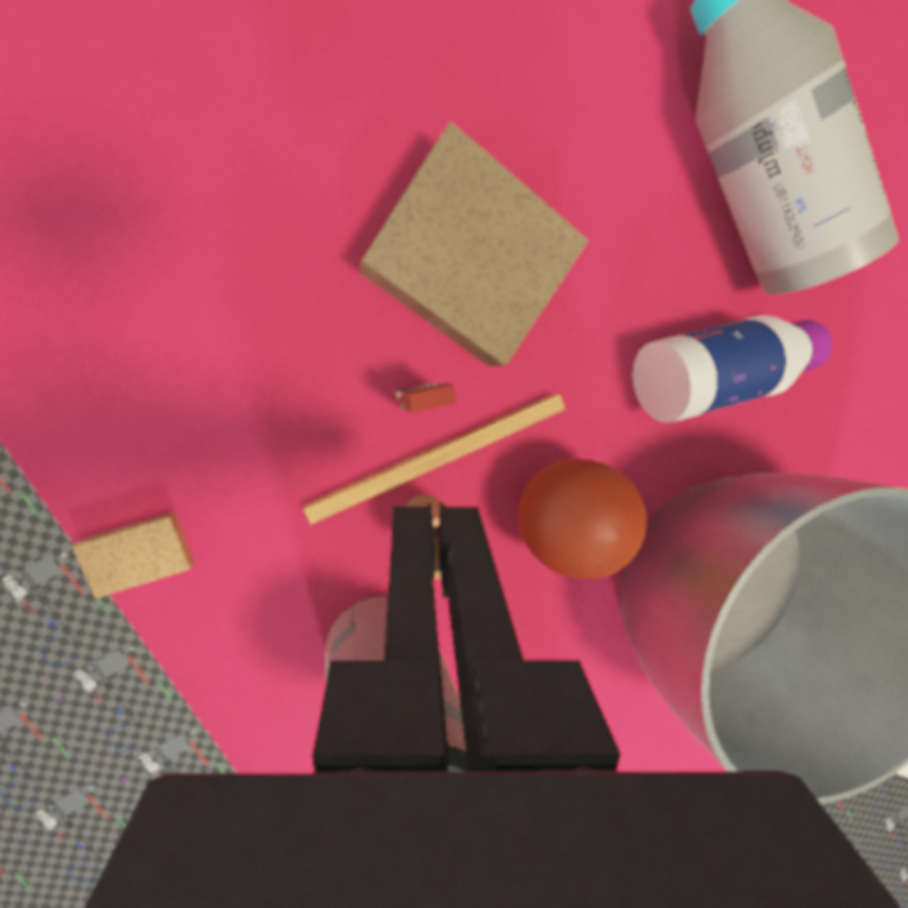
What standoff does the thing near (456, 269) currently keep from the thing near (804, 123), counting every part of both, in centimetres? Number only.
9.0
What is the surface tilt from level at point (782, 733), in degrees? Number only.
83
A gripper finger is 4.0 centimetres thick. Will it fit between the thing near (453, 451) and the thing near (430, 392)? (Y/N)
N
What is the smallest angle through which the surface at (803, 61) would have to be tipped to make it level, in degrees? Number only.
17
